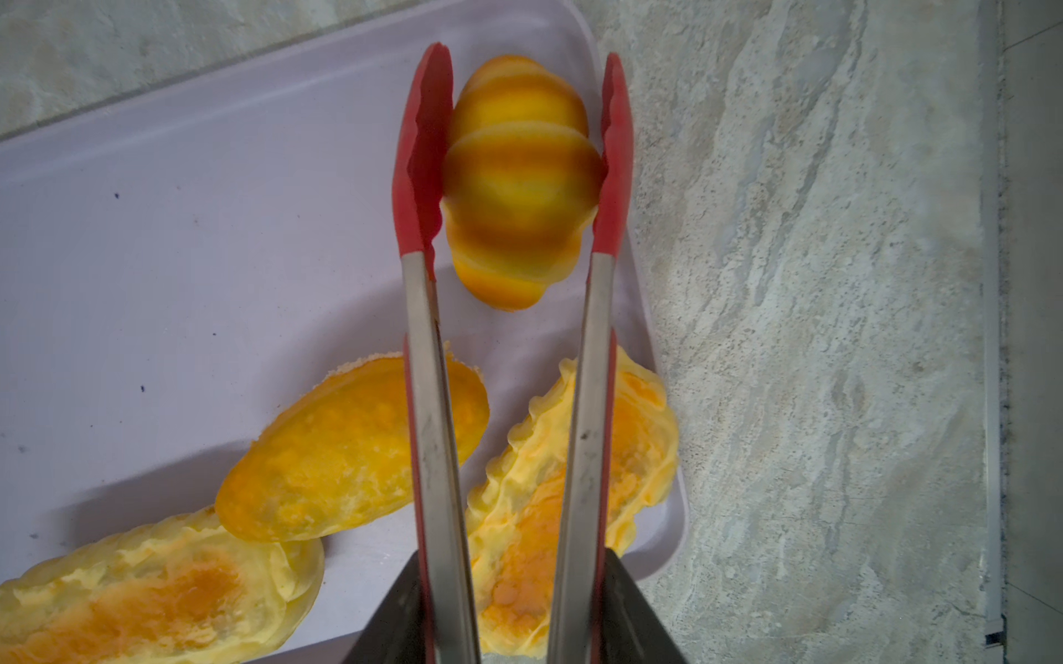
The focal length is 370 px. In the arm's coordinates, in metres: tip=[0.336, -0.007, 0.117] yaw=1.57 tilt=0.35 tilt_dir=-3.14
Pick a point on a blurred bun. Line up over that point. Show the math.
Blurred bun: at (518, 172)
Going straight down, the gripper lands at: (507, 469)
Error right in the picture: about 0.004 m
Error up in the picture: about 0.105 m
Picture right, in the arm's axes = (cos(yaw), sin(yaw)) = (cos(1.57), sin(1.57)) = (0.001, 1.000)
Picture up, in the arm's axes = (-sin(yaw), cos(yaw)) = (-1.000, 0.001)
Move = error right * picture right + error up * picture up = 0.004 * (0.001, 1.000) + 0.105 * (-1.000, 0.001) = (-0.105, 0.004) m
Goal = tip + move = (0.336, -0.007) + (-0.105, 0.004) = (0.231, -0.003) m
Distance to move = sqrt((-0.105)^2 + 0.004^2) = 0.105 m
Lined up before moving (within 0.02 m)? 0.105 >= 0.02, so no
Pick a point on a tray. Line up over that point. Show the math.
Tray: at (172, 230)
Going straight down, the gripper lands at: (507, 469)
Error right in the picture: about -0.157 m
Error up in the picture: about 0.098 m
Picture right, in the arm's axes = (cos(yaw), sin(yaw)) = (cos(1.57), sin(1.57)) = (0.001, 1.000)
Picture up, in the arm's axes = (-sin(yaw), cos(yaw)) = (-1.000, 0.001)
Move = error right * picture right + error up * picture up = -0.157 * (0.001, 1.000) + 0.098 * (-1.000, 0.001) = (-0.098, -0.157) m
Goal = tip + move = (0.336, -0.007) + (-0.098, -0.157) = (0.238, -0.164) m
Distance to move = sqrt((-0.098)^2 + (-0.157)^2) = 0.185 m
Lined up before moving (within 0.02 m)? 0.185 >= 0.02, so no
